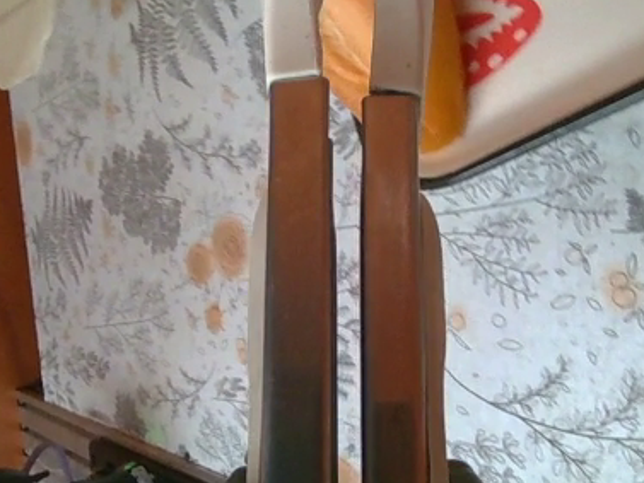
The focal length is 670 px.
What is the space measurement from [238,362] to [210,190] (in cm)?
11.4

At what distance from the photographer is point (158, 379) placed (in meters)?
0.517

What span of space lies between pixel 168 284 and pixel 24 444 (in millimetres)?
421

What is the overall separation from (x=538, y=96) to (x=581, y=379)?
0.366 feet

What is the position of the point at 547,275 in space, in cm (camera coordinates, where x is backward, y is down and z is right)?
(-26.5, 1.4, 9.0)

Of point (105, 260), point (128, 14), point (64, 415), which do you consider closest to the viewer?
point (128, 14)

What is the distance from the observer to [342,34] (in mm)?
266

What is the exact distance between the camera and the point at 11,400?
764mm

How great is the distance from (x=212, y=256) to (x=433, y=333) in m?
0.373

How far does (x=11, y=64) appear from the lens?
364 millimetres

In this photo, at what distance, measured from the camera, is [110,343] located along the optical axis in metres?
0.577

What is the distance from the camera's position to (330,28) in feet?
0.882

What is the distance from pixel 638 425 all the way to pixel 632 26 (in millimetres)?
143

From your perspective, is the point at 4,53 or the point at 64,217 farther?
the point at 64,217

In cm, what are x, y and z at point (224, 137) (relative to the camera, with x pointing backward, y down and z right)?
(-42.2, -6.5, -6.1)

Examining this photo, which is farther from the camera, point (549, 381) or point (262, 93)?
point (262, 93)

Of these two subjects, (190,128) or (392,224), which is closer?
(392,224)

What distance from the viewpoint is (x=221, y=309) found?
1.447 ft

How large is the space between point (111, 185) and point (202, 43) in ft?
0.553

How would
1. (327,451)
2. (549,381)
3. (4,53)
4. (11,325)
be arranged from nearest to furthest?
(327,451), (549,381), (4,53), (11,325)

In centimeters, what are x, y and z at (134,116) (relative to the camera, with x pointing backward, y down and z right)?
(-50.7, -9.3, -14.1)

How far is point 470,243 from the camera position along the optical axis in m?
0.291

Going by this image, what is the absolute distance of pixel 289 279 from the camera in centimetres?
8.2
